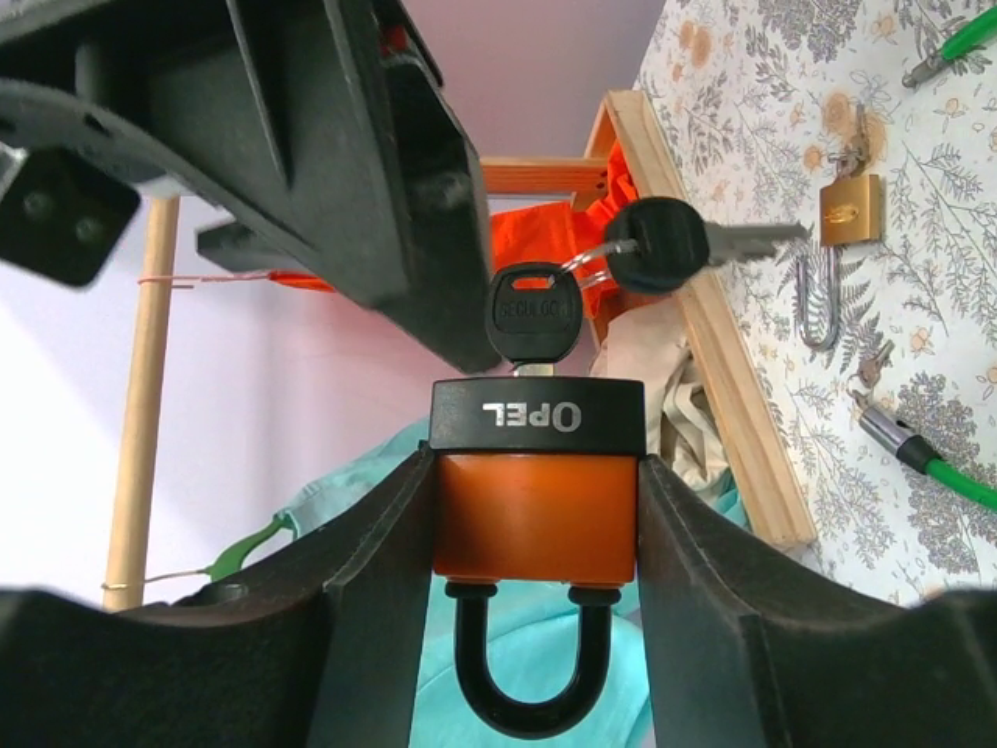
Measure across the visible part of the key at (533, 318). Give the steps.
Actual size ≈ 2.1 cm
Edge pixels: (486, 318), (581, 318)
Apparent size = 581 − 486 = 95 px
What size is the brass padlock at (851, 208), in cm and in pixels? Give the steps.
Actual size ≈ 4.6 cm
Edge pixels: (851, 178), (851, 242)
Apparent size = 242 − 178 = 64 px
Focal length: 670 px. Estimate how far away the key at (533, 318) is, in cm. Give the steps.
Distance from the camera = focal length × actual size / apparent size = 670 × 2.1 / 95 = 14.8 cm
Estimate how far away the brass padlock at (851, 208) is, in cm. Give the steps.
Distance from the camera = focal length × actual size / apparent size = 670 × 4.6 / 64 = 48.2 cm
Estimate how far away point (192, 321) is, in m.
0.838
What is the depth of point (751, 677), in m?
0.061
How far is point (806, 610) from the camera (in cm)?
6.7
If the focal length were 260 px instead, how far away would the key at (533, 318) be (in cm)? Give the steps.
Distance from the camera = focal length × actual size / apparent size = 260 × 2.1 / 95 = 5.7 cm
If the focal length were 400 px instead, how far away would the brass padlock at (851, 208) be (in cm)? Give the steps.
Distance from the camera = focal length × actual size / apparent size = 400 × 4.6 / 64 = 28.7 cm
